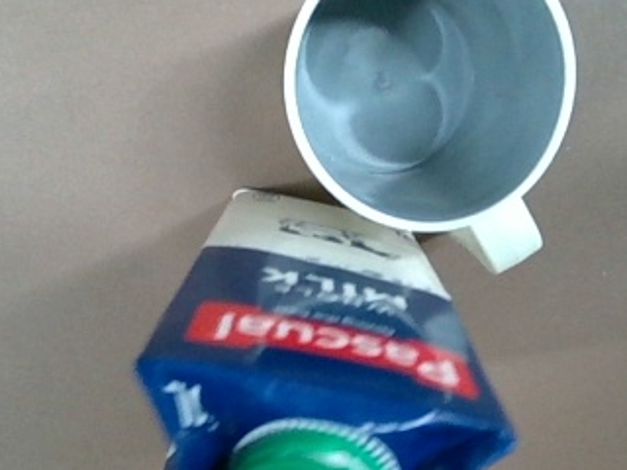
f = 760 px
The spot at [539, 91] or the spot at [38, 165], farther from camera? spot at [38, 165]
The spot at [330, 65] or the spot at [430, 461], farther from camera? spot at [330, 65]
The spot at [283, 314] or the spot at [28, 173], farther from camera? spot at [28, 173]
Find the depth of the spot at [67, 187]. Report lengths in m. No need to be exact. 0.31
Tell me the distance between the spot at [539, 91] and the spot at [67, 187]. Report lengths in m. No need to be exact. 0.19
